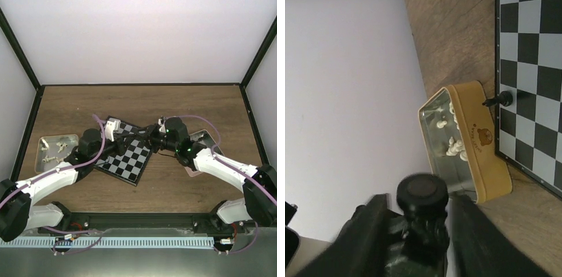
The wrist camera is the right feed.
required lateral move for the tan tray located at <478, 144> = right
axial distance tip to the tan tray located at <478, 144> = 26 centimeters
